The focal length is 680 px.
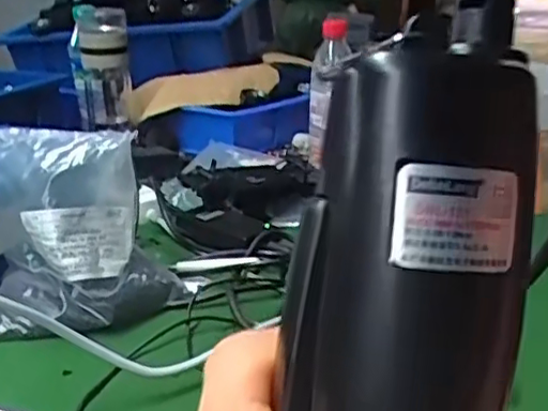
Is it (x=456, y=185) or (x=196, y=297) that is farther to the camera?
(x=196, y=297)

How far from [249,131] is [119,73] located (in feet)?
0.755

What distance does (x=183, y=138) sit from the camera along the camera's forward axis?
1.104 metres

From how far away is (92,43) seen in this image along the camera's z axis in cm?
101.0

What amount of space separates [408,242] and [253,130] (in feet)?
3.432

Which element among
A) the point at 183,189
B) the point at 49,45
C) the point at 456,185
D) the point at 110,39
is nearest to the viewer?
the point at 456,185

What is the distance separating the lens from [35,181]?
23.34 inches

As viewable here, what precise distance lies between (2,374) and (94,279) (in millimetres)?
101

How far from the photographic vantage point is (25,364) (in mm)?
524

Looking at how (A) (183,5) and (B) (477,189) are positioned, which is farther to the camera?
(A) (183,5)

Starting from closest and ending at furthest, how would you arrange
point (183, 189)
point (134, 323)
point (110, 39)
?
1. point (134, 323)
2. point (183, 189)
3. point (110, 39)

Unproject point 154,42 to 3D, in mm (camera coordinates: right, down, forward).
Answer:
(-208, -285, 1191)

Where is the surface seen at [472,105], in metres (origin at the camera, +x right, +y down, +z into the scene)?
(0.034, -0.017, 0.115)

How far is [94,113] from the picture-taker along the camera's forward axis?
1.067 metres

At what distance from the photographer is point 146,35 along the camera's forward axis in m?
1.189

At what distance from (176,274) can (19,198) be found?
6.16 inches

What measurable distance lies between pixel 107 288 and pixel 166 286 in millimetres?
56

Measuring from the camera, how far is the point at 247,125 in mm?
1125

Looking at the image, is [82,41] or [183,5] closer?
[82,41]

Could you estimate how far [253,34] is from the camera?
134.3 cm

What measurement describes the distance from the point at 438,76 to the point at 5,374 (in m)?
0.498

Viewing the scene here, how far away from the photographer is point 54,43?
3.923 feet

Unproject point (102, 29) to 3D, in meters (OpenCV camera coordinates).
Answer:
(-0.253, -0.259, 1.007)
